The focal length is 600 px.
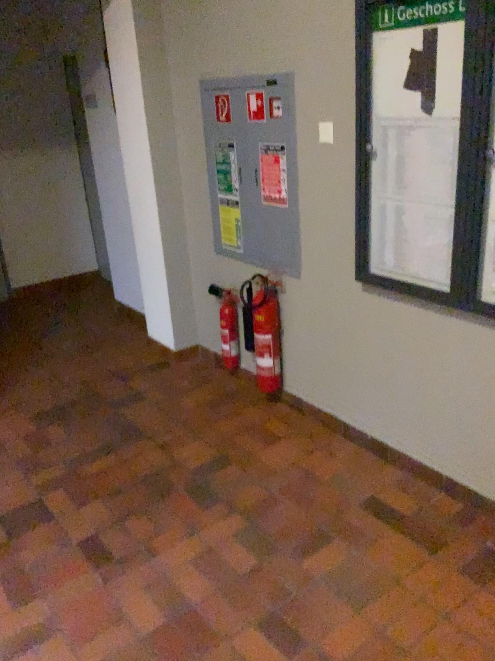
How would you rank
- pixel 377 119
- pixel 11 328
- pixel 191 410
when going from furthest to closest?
pixel 11 328 > pixel 191 410 > pixel 377 119

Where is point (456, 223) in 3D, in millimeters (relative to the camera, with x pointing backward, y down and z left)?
(-2183, -388, -762)

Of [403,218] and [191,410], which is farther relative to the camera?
[191,410]

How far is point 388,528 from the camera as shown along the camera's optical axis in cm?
244

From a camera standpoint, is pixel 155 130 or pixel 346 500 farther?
pixel 155 130

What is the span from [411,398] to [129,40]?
2.50 metres

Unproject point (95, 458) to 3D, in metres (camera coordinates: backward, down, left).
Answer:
(-3.07, 0.65, 0.77)

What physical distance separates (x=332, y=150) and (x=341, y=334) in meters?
0.86

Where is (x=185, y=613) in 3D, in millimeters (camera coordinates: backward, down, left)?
(-2130, 990, 215)

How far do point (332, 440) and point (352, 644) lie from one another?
119 cm

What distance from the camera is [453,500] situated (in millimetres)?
2547

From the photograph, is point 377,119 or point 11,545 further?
point 11,545

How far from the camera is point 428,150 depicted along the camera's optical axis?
2197mm

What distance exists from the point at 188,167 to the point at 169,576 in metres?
2.34

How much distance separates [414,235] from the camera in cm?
237

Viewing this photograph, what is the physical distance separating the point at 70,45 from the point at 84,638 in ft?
13.4

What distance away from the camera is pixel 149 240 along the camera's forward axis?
3910 millimetres

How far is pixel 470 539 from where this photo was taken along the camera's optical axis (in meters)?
2.35

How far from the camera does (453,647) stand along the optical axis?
75.6 inches

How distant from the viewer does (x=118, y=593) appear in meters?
2.24

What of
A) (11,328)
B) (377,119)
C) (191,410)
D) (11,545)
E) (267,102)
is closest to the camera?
(377,119)

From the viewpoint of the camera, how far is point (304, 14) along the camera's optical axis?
99.3 inches

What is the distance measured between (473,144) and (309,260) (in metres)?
1.06
